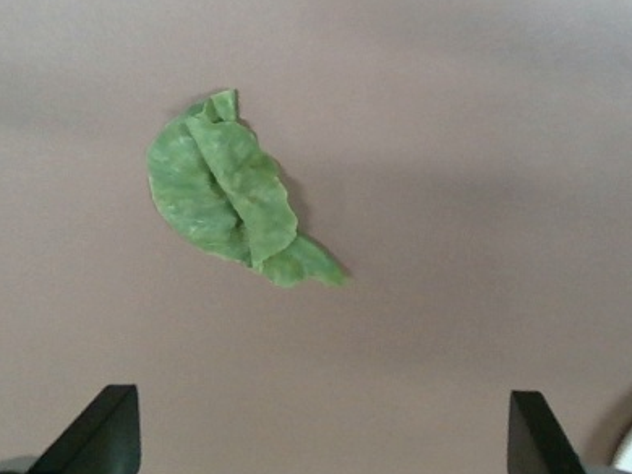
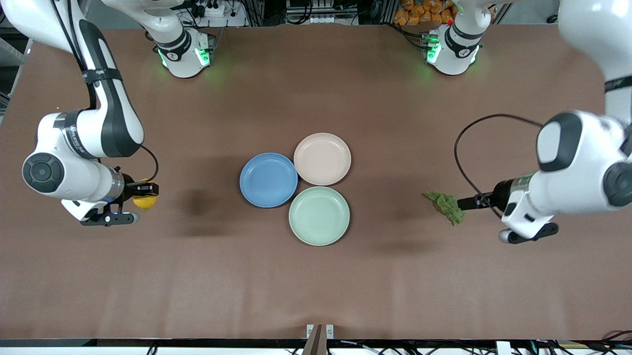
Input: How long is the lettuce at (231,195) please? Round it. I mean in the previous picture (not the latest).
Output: 13cm
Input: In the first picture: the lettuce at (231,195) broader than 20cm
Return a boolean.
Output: false
